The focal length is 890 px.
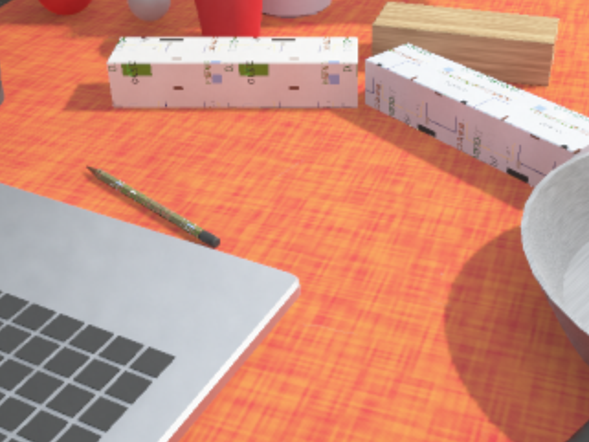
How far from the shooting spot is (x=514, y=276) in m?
0.51

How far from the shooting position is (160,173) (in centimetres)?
61.5

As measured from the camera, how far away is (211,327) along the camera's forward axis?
0.46 m

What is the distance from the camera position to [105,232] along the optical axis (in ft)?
1.76

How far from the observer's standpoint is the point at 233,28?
2.502 ft

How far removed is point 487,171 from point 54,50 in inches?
16.12

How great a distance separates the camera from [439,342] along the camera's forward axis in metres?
0.47

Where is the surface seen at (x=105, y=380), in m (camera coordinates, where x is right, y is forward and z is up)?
(-0.090, 0.433, -0.076)

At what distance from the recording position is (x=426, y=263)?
523 mm

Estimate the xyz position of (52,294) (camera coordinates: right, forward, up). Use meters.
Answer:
(-0.131, 0.490, -0.040)

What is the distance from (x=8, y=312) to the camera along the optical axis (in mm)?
477

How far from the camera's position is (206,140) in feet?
2.14

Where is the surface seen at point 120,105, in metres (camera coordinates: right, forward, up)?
(-0.136, 0.697, 0.090)

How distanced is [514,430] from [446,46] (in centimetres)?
38.5
